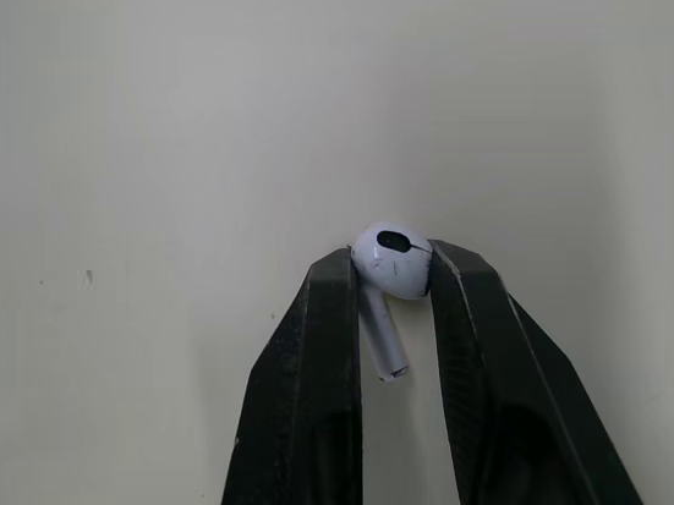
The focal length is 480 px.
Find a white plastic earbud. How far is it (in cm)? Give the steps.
Location: (390, 254)
Opposite edges: (379, 374), (394, 224)
Size in pixels = √((394 − 379)² + (374 − 224)²) = 151 px
Actual size ≈ 3.1 cm
Depth = focal length × actual size ÷ size in pixels = 480 × 3.1 ÷ 151 = 9.9 cm
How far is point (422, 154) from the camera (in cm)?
10.7
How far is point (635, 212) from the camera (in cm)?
10.7
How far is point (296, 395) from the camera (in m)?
0.063
